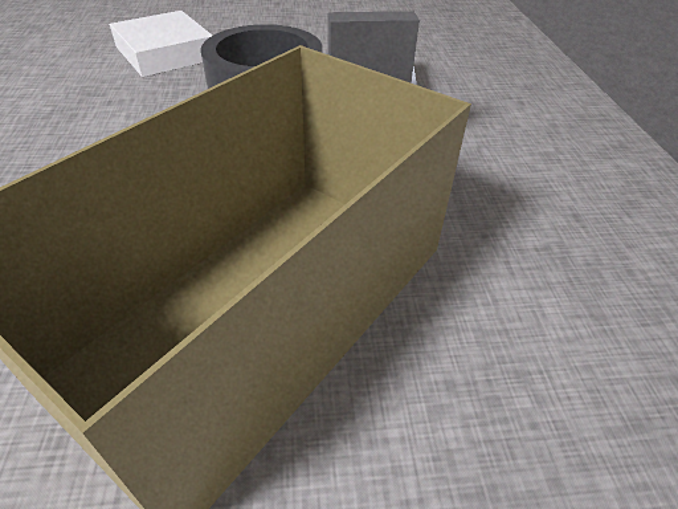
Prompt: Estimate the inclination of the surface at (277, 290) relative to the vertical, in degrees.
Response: 0°

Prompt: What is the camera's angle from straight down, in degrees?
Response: 45°

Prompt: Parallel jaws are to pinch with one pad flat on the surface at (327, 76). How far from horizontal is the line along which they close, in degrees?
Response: 0°

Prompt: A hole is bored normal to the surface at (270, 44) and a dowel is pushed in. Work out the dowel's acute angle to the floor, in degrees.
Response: 0°

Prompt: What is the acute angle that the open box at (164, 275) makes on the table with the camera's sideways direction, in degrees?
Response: 53°

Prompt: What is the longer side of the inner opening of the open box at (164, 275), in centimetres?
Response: 20.2 cm

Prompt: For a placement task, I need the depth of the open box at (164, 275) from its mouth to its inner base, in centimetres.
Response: 9.7 cm

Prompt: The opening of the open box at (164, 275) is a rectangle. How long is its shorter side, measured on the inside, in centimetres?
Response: 10.4 cm

